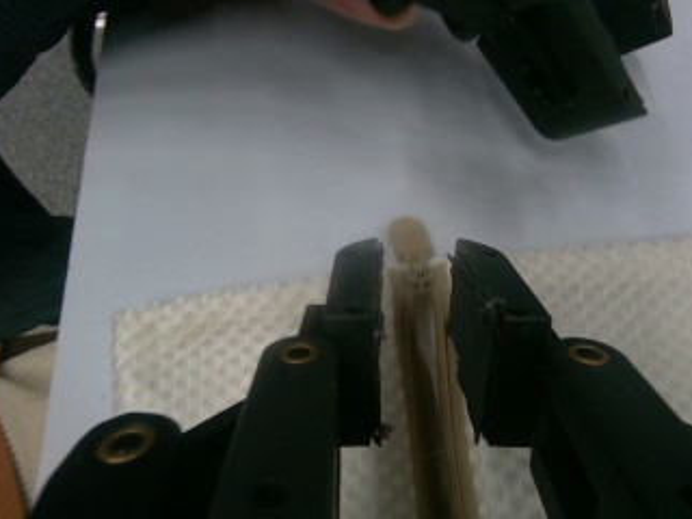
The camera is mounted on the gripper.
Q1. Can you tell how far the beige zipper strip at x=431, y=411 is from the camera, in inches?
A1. 4.4 in

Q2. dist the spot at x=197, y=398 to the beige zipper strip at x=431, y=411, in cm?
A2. 5.8 cm

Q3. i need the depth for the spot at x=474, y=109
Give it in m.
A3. 0.154 m

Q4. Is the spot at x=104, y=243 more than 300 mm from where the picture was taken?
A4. Nope

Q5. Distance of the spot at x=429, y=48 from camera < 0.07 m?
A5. Nope

